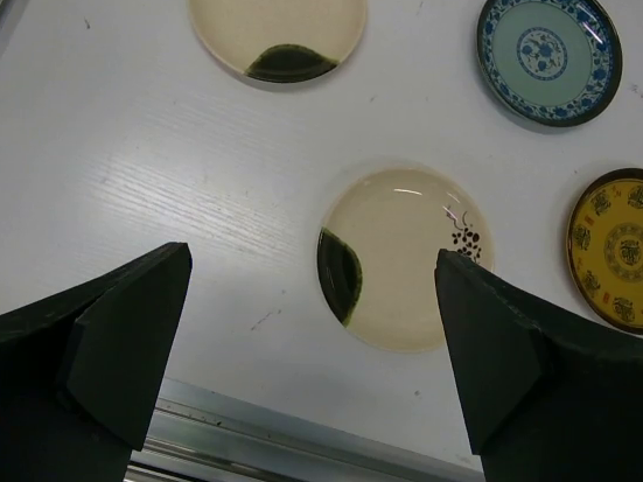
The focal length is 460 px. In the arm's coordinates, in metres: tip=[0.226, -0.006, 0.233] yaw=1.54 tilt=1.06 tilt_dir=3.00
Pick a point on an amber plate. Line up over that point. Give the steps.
Amber plate: pixel (635, 225)
Spot straight below the gripper: (266, 271)
Offset right in the picture ≈ 0.343 m
Offset up in the picture ≈ 0.047 m
Picture right, in the arm's axes = (cos(yaw), sin(yaw)) = (cos(1.54), sin(1.54)) = (0.031, 1.000)
Picture up, in the arm's axes = (-sin(yaw), cos(yaw)) = (-1.000, 0.031)
Move = offset right × picture right + offset up × picture up = 0.343 × (0.031, 1.000) + 0.047 × (-1.000, 0.031) = (-0.036, 0.344) m
Target = tip + move = (0.226, -0.006) + (-0.036, 0.344) = (0.190, 0.338) m
Length of the move = √((-0.036)² + 0.344²) = 0.346 m
Lined up to begin with (within 0.02 m)? 0.346 ≥ 0.02, so no
